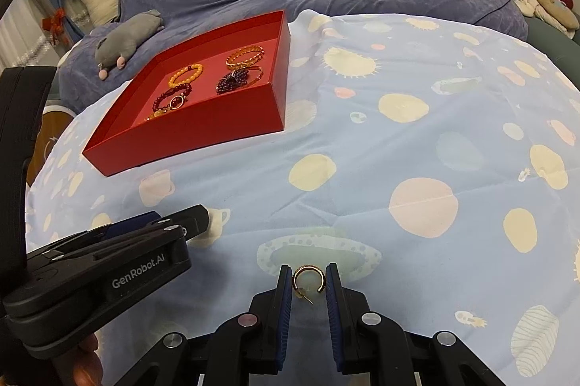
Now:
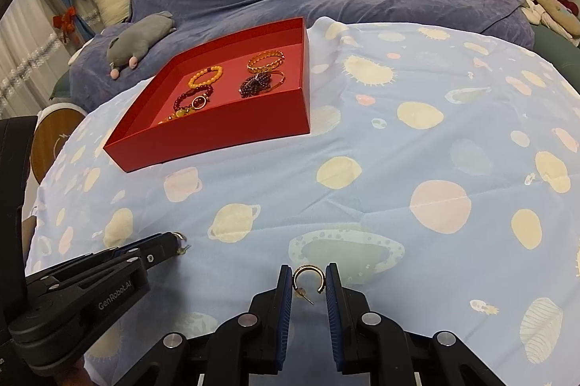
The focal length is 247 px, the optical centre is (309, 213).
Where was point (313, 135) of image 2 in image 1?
[288, 132]
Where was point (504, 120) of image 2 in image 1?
[495, 112]
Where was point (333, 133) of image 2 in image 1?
[308, 129]
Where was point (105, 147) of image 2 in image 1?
[84, 151]
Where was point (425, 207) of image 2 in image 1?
[407, 208]
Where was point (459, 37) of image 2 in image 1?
[449, 28]
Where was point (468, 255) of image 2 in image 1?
[454, 261]
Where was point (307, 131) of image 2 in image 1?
[281, 127]
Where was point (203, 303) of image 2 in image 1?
[178, 311]
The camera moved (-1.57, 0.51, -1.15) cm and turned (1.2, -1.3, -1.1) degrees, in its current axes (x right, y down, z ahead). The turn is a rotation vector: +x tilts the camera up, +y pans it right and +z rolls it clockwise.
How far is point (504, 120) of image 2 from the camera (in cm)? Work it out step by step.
Same point in image 1: (495, 112)
Lens distortion: too large to triangulate
Estimated depth ≈ 18.6 cm
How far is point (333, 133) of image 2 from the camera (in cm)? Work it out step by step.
Same point in image 1: (308, 129)
Lens distortion: small
Without the rotation = (308, 129) rotated by (-1.2, 1.3, 1.1) degrees = (315, 135)
Parallax in x = 315 - 333 = -18 px
Pixels from centre = 315 - 309 = 6 px
Depth = (focal length * move right - pixels from centre * move ahead) / parallax = (247 * (-1.57) - 6 * (-1.15)) / (-18) = (-387.79 - (-6.9)) / (-18) = -380.89 / (-18) = 21.2 cm
